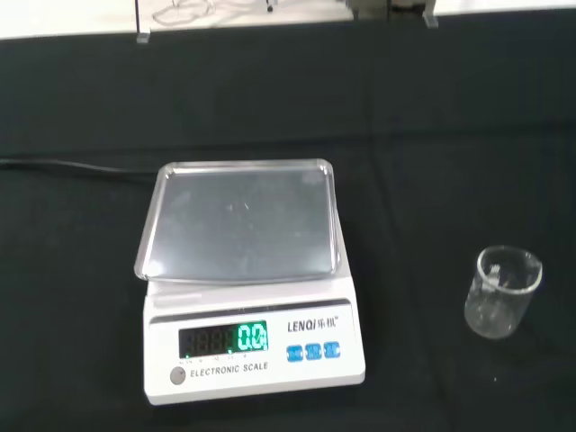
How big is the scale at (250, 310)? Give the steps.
Actual size ≈ 18.0 cm
Edges: (147, 285), (347, 264)
Apparent size = sqrt((347 - 147)^2 + (285 - 264)^2) = 201 px
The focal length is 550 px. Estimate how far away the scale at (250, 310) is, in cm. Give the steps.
Distance = focal length * actual size / apparent size = 550 * 18.0 / 201 = 49.3 cm
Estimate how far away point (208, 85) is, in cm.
82.4
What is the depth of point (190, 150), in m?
0.71
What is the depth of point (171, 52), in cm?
89.1
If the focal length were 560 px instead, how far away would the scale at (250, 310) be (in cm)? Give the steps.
Distance = focal length * actual size / apparent size = 560 * 18.0 / 201 = 50.1 cm
